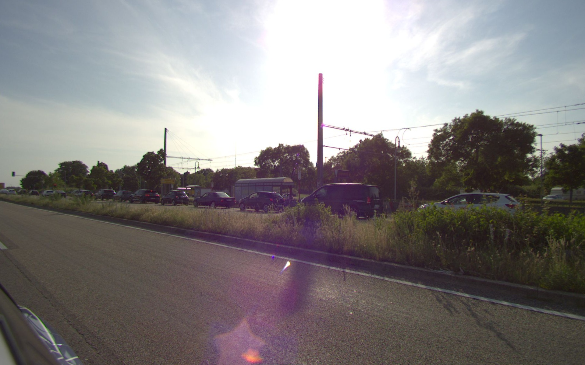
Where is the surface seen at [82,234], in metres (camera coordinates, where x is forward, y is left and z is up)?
(9.76, 6.59, -1.67)

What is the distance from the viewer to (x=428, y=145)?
31067 millimetres

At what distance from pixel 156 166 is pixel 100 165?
46.5 m

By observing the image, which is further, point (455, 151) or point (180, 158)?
point (180, 158)

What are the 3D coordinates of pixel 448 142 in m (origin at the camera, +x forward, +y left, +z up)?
(29.14, -15.37, 3.63)

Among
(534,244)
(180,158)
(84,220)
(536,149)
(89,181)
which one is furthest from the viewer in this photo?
(89,181)

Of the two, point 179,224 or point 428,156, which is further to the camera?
point 428,156

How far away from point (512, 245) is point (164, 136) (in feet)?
171

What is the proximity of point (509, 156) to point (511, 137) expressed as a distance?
2137mm

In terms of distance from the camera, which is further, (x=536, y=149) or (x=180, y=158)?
(x=180, y=158)

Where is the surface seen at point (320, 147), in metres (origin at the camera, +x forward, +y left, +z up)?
(25.36, -2.75, 2.73)

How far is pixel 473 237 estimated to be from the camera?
17.5ft

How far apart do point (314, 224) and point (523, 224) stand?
13.5 ft

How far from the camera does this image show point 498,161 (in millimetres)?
25788

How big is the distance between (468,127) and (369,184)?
12837mm

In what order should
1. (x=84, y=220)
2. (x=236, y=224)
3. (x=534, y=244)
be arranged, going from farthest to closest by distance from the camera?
1. (x=84, y=220)
2. (x=236, y=224)
3. (x=534, y=244)

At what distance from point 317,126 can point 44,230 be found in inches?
762

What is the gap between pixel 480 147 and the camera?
27.0m

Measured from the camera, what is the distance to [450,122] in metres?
29.1

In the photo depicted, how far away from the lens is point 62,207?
20076 millimetres

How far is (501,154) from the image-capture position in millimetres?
25390

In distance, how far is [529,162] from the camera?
27.8 metres

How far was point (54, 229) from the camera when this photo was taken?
11172 mm
